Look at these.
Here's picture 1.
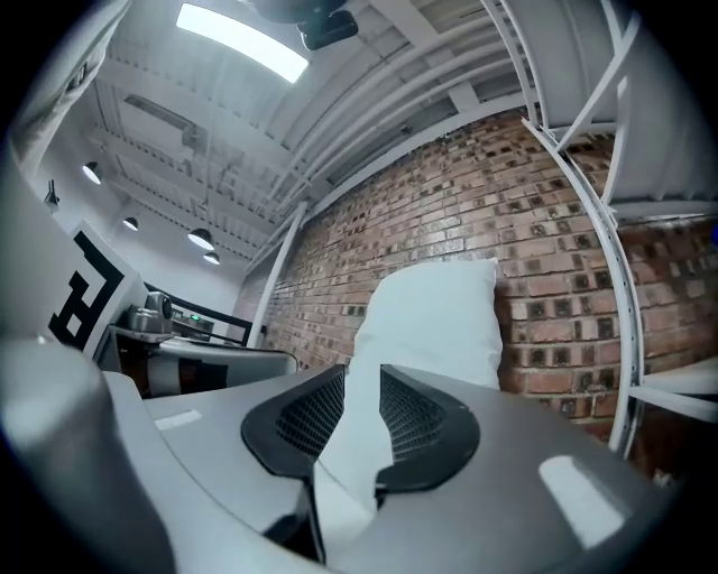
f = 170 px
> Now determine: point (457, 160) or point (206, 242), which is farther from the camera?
point (206, 242)
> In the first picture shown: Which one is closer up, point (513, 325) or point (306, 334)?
point (513, 325)
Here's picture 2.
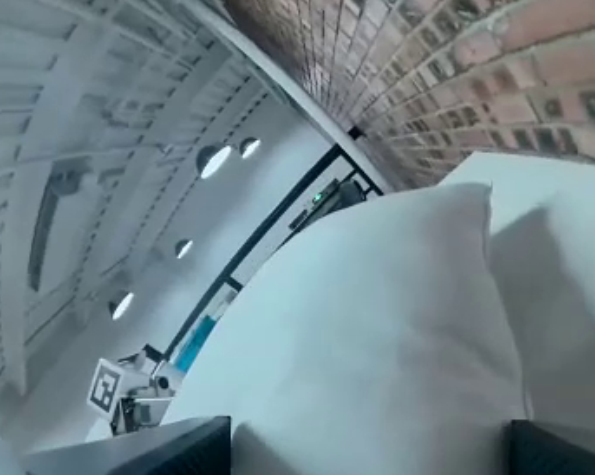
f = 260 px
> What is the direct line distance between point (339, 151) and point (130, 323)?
584.9 cm
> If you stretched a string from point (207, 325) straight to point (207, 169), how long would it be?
230.6 cm
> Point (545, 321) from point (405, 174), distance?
162.5 cm
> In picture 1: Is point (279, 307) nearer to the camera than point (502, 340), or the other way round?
point (502, 340)
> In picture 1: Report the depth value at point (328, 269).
117.9 cm
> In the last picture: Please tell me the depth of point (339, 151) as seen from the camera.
189.3 cm
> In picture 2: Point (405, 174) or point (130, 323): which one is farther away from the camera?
point (130, 323)
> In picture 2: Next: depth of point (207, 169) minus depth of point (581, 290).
325.2 cm
